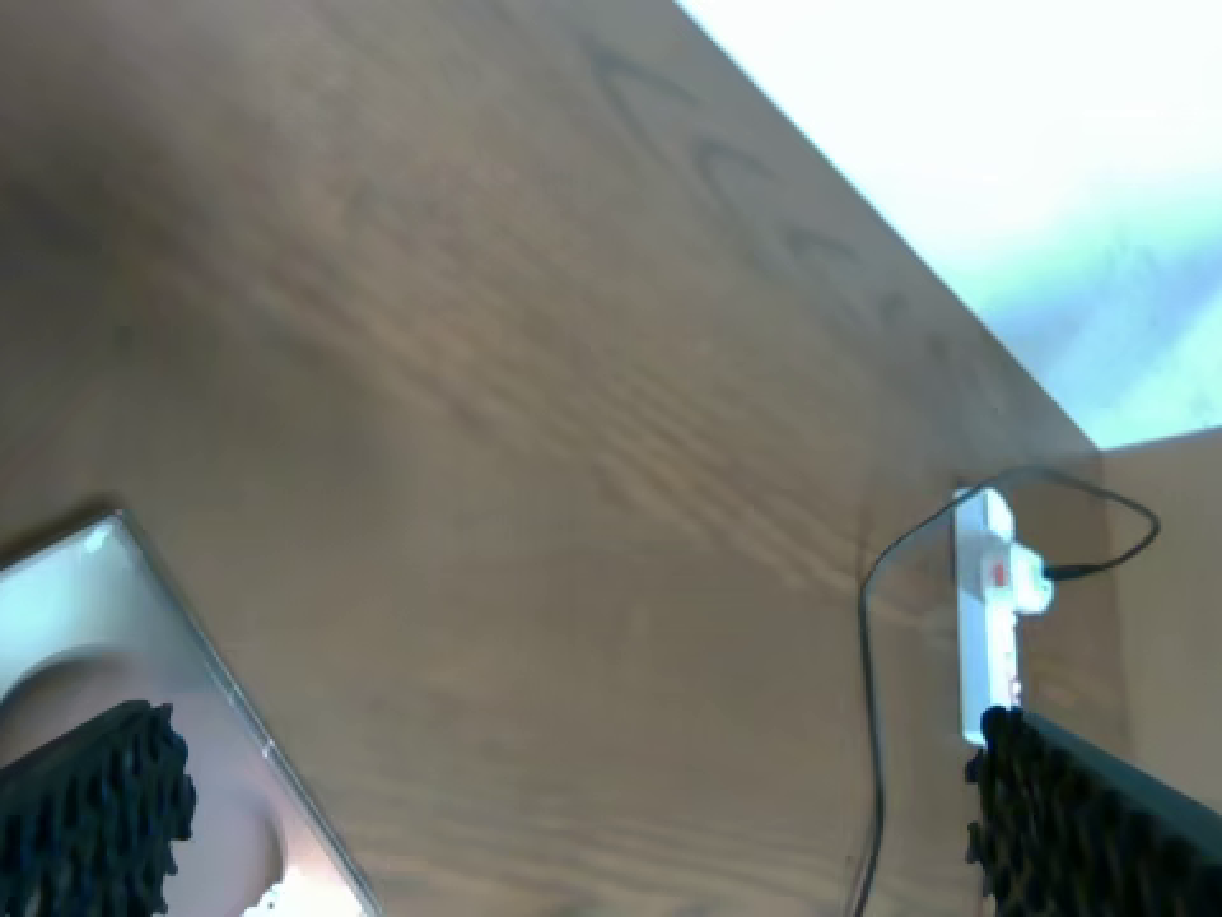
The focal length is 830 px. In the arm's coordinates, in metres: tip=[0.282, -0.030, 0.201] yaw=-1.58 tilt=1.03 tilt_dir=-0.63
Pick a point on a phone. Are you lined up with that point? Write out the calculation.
Phone: pixel (19, 648)
Where the gripper would land if lowered vertically: (84, 732)
Offset right in the image: about -0.022 m
Offset up in the image: about 0.023 m
Image right, in the arm's axes = (cos(yaw), sin(yaw)) = (cos(-1.58), sin(-1.58)) = (-0.009, -1.000)
Image up, in the arm's axes = (-sin(yaw), cos(yaw)) = (1.000, -0.009)
Move = offset right * image right + offset up * image up = -0.022 * (-0.009, -1.000) + 0.023 * (1.000, -0.009) = (0.023, 0.022) m
Target = tip + move = (0.282, -0.030) + (0.023, 0.022) = (0.305, -0.008) m
Distance to move = sqrt(0.023^2 + 0.022^2) = 0.032 m
Lined up (within 0.02 m)? 0.032 >= 0.02, so no
